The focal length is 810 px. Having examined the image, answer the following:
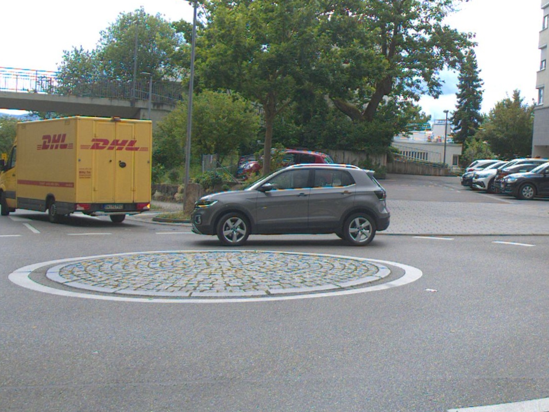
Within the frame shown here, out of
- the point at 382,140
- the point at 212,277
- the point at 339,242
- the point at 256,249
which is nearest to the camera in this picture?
the point at 212,277

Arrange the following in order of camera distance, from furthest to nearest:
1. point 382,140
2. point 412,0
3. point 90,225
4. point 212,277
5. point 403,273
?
point 412,0 > point 382,140 > point 90,225 > point 403,273 > point 212,277

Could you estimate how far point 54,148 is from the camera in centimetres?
2215

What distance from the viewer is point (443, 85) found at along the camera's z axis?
52.9 meters

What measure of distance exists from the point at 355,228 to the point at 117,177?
7.48 m

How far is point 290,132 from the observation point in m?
50.7

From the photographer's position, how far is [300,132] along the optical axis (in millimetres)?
50182

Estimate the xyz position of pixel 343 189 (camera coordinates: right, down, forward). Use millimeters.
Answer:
(1403, -322, 16350)

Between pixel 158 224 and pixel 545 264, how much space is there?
1246cm

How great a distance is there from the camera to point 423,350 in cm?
680

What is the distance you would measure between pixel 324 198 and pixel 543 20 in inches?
1791

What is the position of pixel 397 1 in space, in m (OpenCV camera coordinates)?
(8.71, -13.94, 56.88)

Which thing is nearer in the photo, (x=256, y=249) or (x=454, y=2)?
(x=256, y=249)

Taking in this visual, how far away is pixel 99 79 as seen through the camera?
55.1 meters

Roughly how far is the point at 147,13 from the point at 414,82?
20741 mm

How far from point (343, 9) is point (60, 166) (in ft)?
37.8

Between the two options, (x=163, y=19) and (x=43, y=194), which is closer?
(x=43, y=194)

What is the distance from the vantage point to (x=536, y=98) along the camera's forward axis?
62.1 m

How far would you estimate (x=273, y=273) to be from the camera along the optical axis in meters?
11.3

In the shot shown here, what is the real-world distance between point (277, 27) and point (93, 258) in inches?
720

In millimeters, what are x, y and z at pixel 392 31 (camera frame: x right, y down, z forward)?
(7420, -10437, 50288)

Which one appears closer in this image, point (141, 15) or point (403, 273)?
point (403, 273)

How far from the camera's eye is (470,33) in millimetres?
51062
